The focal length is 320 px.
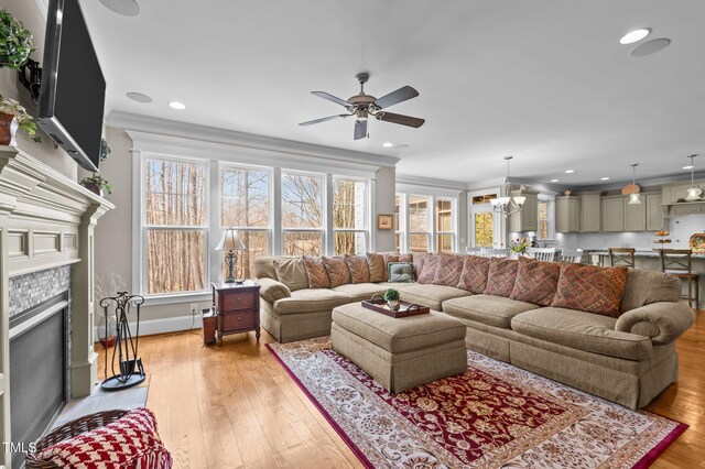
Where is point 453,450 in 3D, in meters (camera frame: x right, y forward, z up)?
(0.56, 1.81, -1.21)

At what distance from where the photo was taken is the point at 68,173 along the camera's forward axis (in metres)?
2.41

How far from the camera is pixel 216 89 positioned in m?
3.13

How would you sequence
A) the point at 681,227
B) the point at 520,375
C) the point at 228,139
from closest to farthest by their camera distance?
the point at 520,375
the point at 228,139
the point at 681,227

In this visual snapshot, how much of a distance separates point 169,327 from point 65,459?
318cm

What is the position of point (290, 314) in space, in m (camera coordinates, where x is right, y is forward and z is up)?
(-0.70, 3.66, -0.90)

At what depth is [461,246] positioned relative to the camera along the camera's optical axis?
8.02 metres

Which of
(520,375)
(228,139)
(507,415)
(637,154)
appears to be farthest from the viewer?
(637,154)

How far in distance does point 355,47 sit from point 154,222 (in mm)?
3293

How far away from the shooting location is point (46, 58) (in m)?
1.38

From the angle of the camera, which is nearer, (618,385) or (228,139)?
(618,385)

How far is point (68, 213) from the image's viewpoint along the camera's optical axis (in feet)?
6.93

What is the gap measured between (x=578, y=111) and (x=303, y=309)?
12.7ft

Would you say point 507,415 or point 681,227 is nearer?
point 507,415

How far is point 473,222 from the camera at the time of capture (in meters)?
8.12

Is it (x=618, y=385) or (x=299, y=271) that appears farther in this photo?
(x=299, y=271)

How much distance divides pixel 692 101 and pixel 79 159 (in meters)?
5.47

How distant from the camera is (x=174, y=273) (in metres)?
4.20

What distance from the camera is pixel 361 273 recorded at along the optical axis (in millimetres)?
4840

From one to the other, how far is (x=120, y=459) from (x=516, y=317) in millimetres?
2894

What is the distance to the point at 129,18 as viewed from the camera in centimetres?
211

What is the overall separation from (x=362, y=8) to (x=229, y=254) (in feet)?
10.4

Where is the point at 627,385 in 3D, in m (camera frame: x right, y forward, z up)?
(1.90, 2.24, -1.05)
